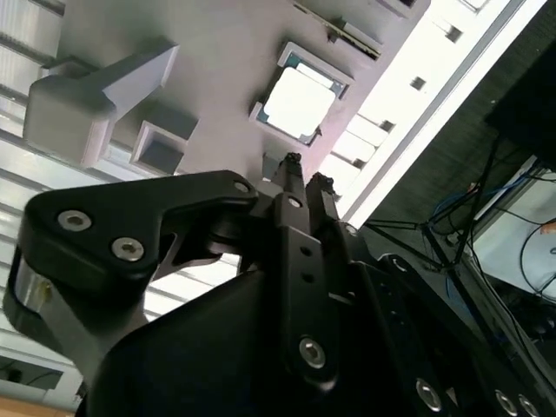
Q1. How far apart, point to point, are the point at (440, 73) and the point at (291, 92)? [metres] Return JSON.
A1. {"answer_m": 0.119}

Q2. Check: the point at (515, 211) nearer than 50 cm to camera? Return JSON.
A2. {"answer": false}

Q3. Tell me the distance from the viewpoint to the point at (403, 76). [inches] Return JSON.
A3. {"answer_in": 10.5}

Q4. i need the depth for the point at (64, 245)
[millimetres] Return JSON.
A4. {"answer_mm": 66}

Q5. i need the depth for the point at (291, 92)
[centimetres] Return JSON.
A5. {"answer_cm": 25.0}

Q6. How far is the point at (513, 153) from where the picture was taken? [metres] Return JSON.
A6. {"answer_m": 1.172}

